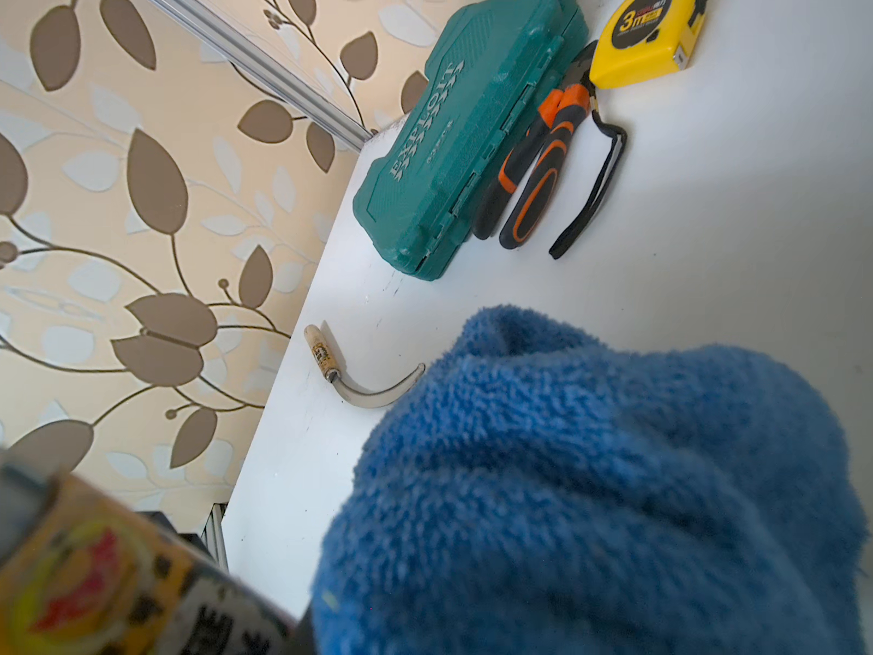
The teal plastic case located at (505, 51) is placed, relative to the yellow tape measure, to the left in this shot.
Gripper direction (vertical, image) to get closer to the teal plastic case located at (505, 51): up.
